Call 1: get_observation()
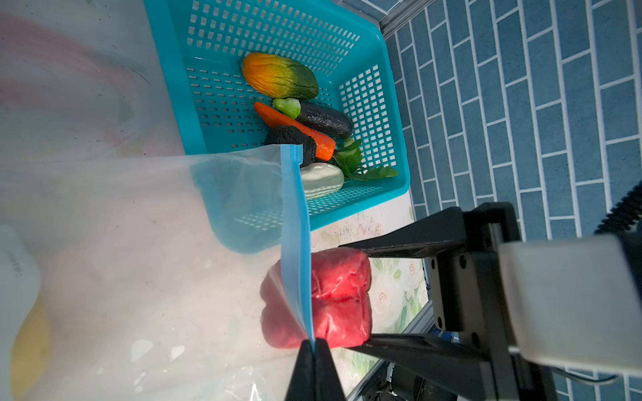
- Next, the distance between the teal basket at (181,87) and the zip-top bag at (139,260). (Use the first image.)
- 0.171 m.
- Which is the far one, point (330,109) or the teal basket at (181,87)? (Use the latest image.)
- Point (330,109).
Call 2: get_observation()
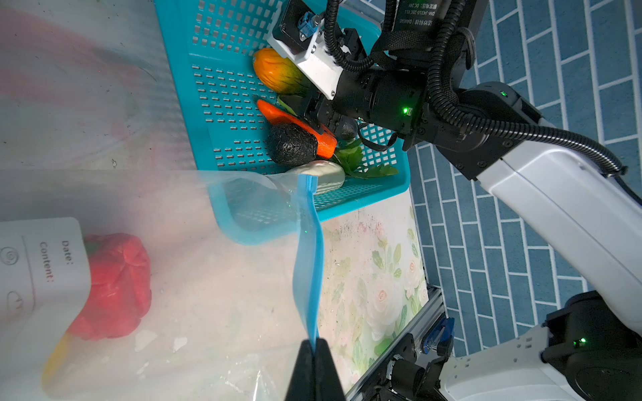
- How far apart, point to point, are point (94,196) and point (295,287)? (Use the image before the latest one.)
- 0.239 m.
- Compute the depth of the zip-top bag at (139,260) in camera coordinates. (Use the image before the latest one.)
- 0.239 m.
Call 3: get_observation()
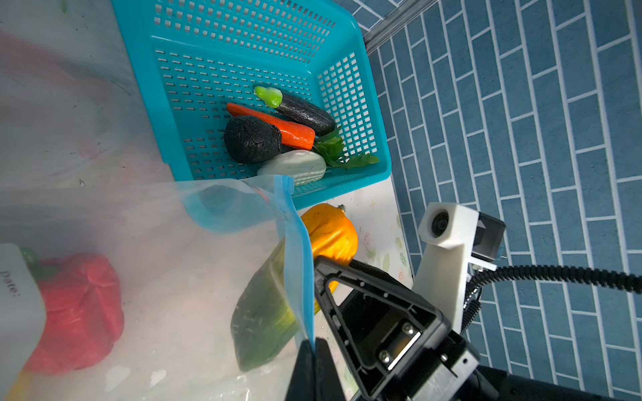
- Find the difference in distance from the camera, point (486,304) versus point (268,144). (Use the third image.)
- 0.328 m.
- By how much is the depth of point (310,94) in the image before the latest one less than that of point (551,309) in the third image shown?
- 0.241 m.
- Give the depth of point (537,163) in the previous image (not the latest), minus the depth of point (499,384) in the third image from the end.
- 0.082 m.
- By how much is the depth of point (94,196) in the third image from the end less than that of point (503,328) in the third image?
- 0.372 m.
